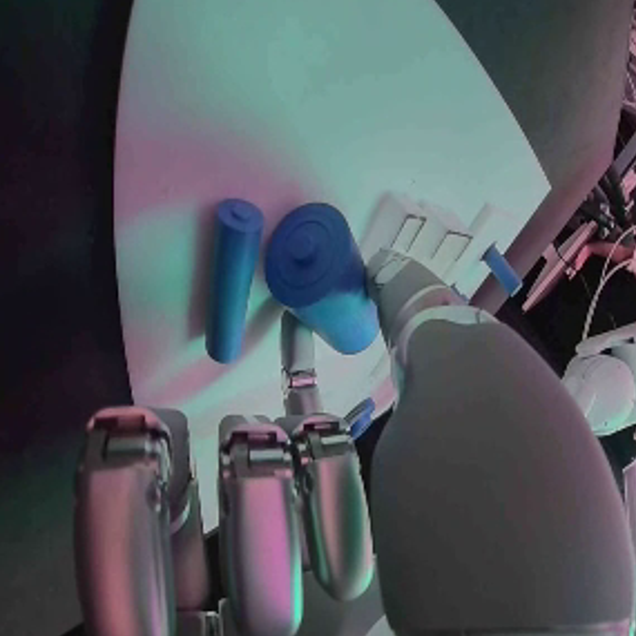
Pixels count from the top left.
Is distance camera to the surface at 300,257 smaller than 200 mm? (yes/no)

Yes.

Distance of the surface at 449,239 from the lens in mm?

154 mm.

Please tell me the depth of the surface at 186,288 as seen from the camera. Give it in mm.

102 mm.

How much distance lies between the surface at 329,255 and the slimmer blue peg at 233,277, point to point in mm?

36 mm.

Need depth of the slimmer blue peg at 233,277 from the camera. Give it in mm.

94 mm.

